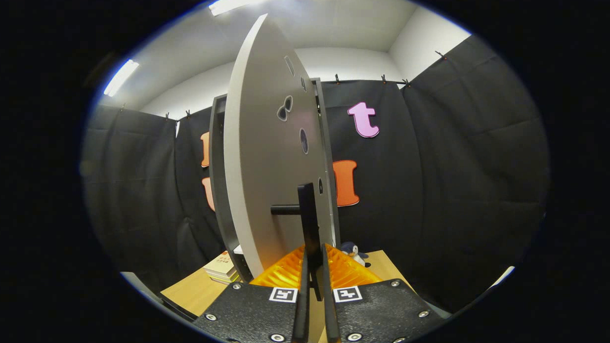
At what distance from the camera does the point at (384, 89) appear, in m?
0.910 m.

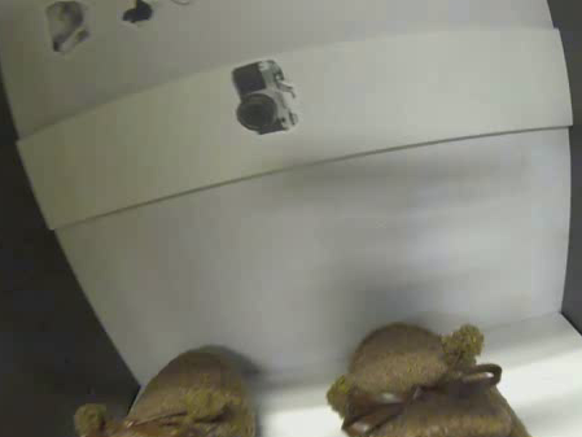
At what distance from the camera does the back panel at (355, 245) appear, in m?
0.240 m.

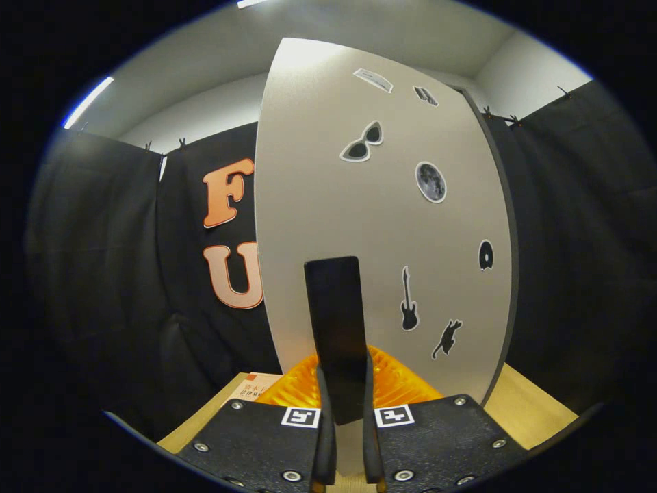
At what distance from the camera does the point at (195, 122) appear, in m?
0.963 m.

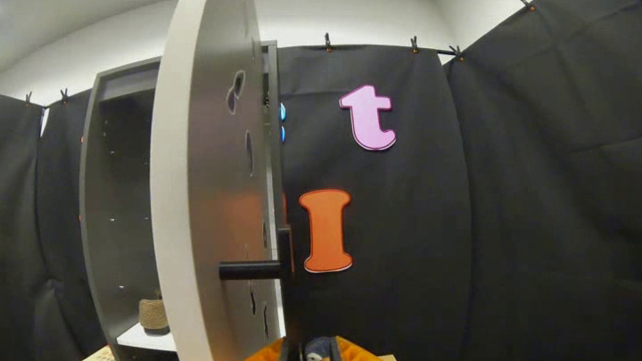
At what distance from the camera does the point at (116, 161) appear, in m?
0.466 m.

